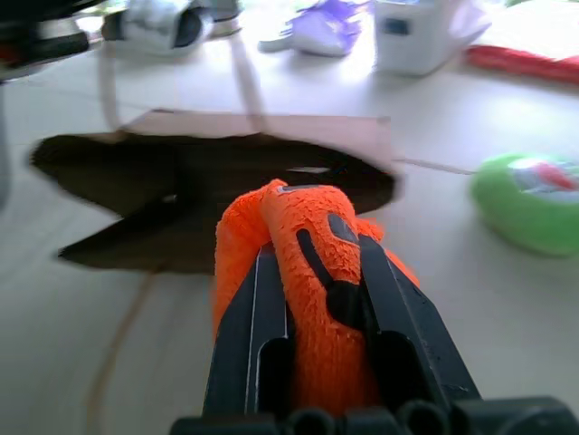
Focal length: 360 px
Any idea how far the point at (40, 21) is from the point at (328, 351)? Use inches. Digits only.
7.3
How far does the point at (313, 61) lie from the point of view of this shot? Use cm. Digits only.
49.9
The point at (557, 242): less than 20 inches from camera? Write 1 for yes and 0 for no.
1
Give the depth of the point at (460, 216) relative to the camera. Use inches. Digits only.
10.4
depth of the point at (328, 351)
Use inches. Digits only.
2.3
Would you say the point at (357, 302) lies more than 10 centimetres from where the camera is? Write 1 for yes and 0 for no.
0
